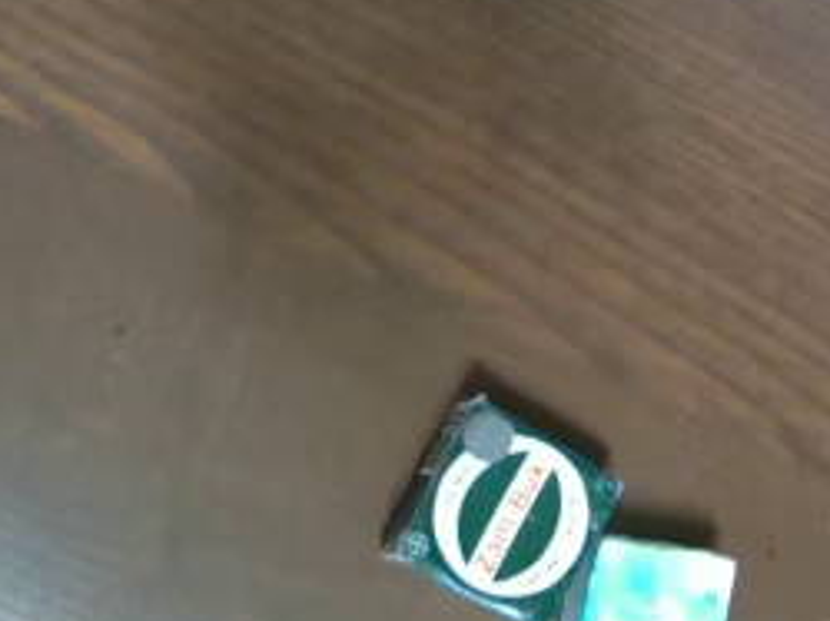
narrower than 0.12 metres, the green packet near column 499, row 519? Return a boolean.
True
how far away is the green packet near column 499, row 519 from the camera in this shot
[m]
0.377
